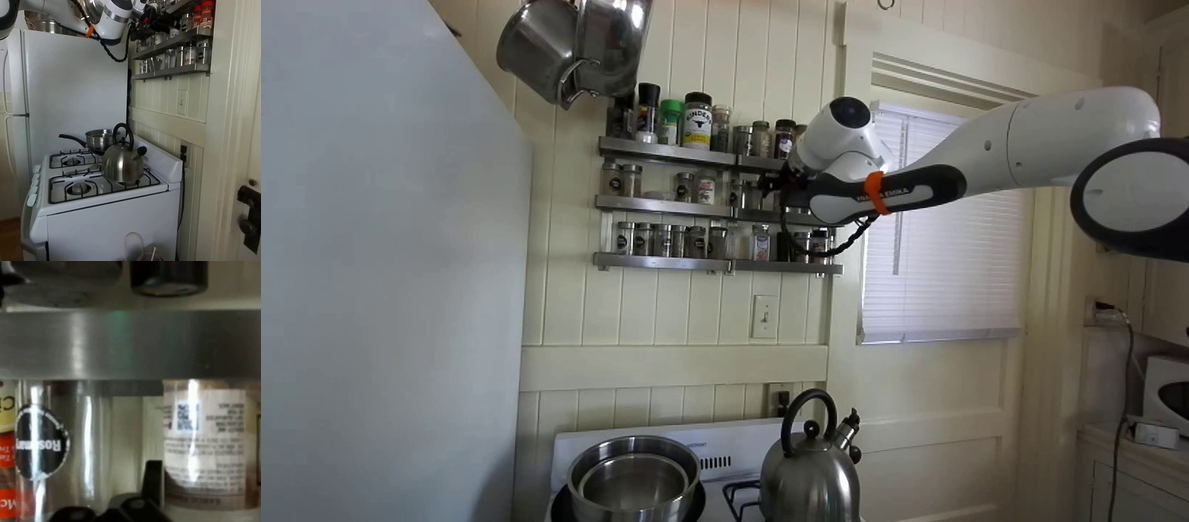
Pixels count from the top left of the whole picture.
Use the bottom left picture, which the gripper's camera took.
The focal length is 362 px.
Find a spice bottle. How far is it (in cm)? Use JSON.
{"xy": [215, 448], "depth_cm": 13.4}
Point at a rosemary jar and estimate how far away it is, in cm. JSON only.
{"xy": [62, 458], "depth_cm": 14.8}
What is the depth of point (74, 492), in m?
0.155
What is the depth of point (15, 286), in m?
0.171
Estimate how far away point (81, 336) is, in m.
0.130
